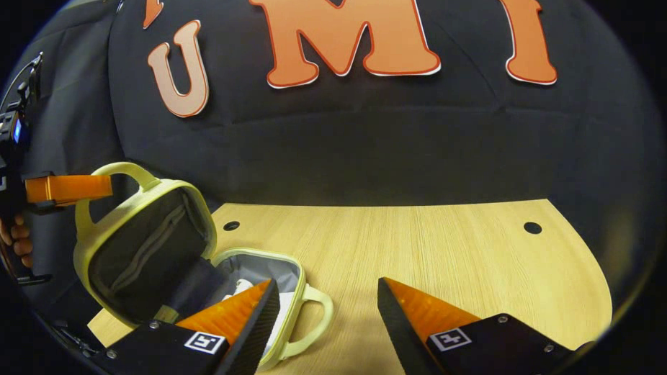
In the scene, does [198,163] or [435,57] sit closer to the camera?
[435,57]

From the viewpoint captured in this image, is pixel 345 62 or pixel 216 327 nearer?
pixel 216 327

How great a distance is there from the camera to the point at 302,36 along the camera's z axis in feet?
1.183

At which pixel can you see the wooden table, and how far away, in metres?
(436, 255), 0.428 metres

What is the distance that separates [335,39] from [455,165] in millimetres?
401

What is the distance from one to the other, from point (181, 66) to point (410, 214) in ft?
2.516

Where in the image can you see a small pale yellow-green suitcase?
(148, 255)

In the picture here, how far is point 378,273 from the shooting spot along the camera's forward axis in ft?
1.359

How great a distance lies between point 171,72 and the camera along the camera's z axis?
17.88 inches

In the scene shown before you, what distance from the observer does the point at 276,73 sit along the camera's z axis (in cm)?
42.2

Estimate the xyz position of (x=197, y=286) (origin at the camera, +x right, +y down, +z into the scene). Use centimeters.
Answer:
(-24.3, 20.4, 32.9)

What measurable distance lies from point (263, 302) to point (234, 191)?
0.634 m

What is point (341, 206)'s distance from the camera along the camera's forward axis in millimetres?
645

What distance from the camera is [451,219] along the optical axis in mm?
520

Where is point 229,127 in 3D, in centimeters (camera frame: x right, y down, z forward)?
(-26.6, -17.6, 53.4)

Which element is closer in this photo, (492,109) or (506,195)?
(492,109)

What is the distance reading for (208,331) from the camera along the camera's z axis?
0.076 m

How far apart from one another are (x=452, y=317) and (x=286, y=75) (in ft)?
1.640

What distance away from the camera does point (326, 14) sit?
322mm
